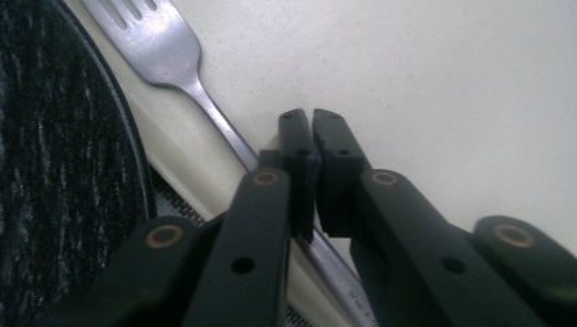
### Which has the larger depth value, the spot at (x=423, y=57) or the fork near (x=169, y=61)? Answer in a sentence.
The spot at (x=423, y=57), it's more distant.

### Depth of the spot at (x=406, y=284) from the viewer (cm)? No need to be exact. Tell me briefly.
Depth: 6 centimeters.

### Is it the spot at (x=402, y=135) or the spot at (x=245, y=196) that's farther from the camera? Answer in a sentence.
The spot at (x=402, y=135) is further.

